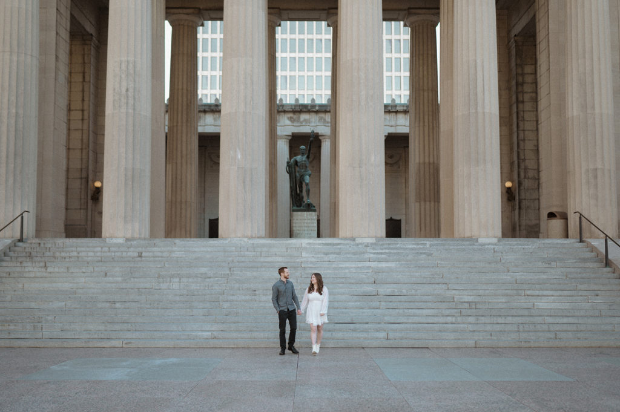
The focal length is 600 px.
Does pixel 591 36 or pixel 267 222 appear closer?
pixel 591 36

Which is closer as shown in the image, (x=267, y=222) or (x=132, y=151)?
(x=132, y=151)

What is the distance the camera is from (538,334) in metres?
15.8

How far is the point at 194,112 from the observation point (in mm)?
34875

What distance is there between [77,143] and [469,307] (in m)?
27.8

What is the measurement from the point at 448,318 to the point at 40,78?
23072mm

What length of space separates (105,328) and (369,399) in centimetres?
911

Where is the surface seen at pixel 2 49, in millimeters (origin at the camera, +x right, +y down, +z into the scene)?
(-12486, -6372, 24234)

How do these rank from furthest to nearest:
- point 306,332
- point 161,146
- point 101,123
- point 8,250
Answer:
1. point 101,123
2. point 161,146
3. point 8,250
4. point 306,332

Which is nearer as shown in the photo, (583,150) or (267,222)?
(583,150)

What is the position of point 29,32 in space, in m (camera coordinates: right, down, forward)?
(-11.62, -7.20, 24.70)

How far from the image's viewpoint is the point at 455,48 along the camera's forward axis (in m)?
25.5

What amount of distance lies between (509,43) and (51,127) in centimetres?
2780

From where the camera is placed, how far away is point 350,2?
2455 centimetres

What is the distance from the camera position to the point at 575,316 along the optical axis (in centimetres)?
1677

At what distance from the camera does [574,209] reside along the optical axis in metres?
25.3

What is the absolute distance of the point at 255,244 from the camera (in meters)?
21.7

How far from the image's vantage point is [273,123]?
3619cm

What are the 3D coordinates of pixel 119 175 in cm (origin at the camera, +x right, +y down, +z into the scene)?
(-755, -122, 2366)

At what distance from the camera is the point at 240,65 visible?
957 inches

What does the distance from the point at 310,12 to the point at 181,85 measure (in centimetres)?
924

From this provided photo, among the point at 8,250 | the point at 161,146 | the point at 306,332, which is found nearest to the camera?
the point at 306,332

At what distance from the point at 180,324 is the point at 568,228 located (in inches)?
702
